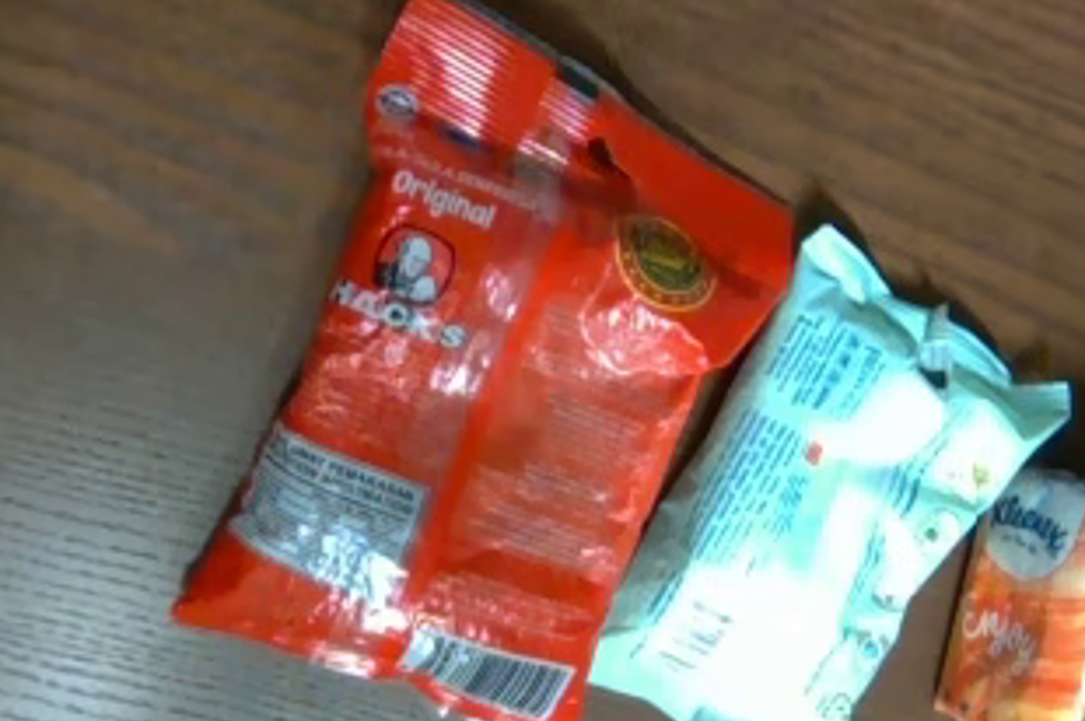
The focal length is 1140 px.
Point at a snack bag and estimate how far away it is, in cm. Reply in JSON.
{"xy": [565, 260], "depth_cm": 25.8}
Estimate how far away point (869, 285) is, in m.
0.29
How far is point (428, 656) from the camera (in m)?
0.28
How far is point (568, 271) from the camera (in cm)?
25.8
